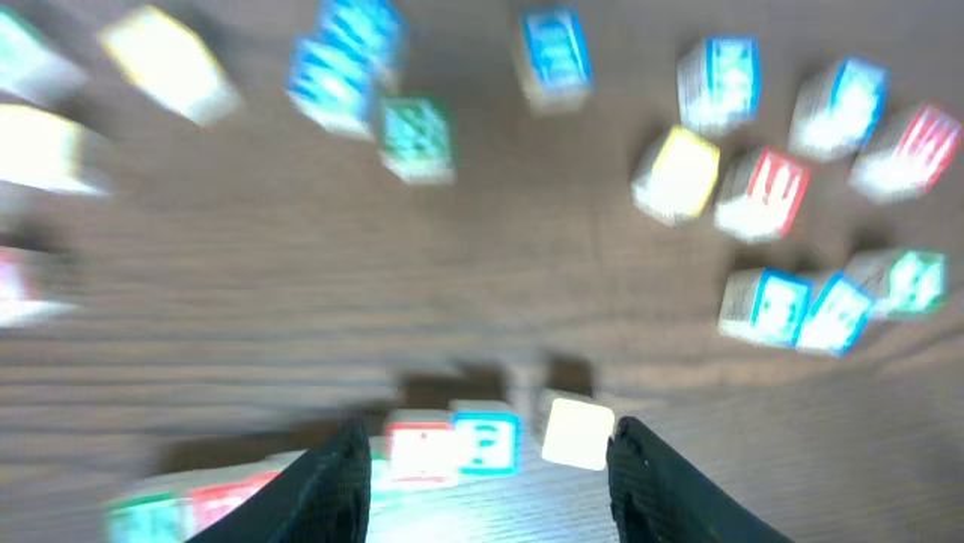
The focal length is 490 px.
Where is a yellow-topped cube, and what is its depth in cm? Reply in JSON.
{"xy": [674, 180], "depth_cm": 25.7}
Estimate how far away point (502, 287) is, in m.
0.273
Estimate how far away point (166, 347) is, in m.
0.251
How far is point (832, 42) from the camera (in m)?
0.308
